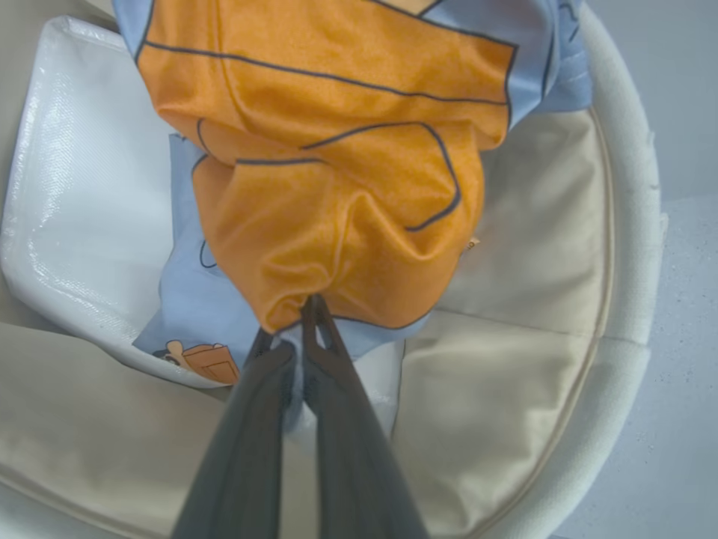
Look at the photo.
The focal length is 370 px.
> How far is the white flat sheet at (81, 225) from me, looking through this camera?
roughly 19.6 centimetres
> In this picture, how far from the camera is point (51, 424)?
roughly 12.8 centimetres
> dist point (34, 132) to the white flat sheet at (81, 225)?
roughly 5.7 centimetres
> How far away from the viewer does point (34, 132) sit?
roughly 17.9 centimetres
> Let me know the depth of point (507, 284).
roughly 17.3 centimetres
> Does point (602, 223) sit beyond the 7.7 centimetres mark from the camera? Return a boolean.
true
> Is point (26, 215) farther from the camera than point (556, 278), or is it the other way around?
point (26, 215)
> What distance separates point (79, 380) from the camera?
roughly 15.6 centimetres
